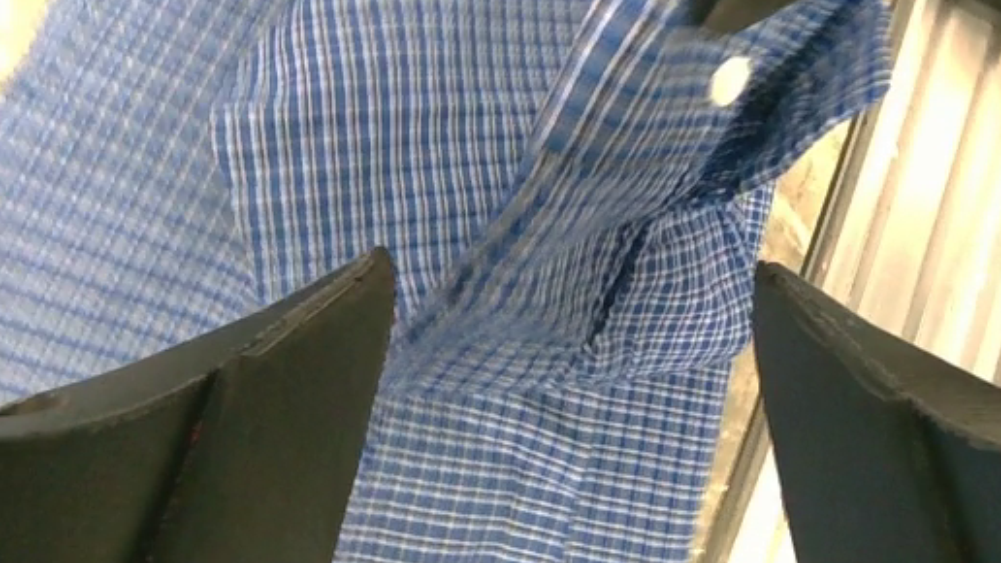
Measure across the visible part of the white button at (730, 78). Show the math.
Real size ~ 1.4 cm
Endpoints: (712, 101), (748, 57)
Size in the image = sqrt((748 - 712)**2 + (101 - 57)**2) = 57 px
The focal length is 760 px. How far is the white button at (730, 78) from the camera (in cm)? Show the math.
Distance = focal length * real size / size in the image = 760 * 1.4 / 57 = 18.7 cm
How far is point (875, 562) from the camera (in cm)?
8.3
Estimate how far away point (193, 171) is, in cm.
25.2
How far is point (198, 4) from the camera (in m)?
0.252
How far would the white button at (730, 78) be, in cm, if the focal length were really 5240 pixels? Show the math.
Distance = focal length * real size / size in the image = 5240 * 1.4 / 57 = 128.7 cm
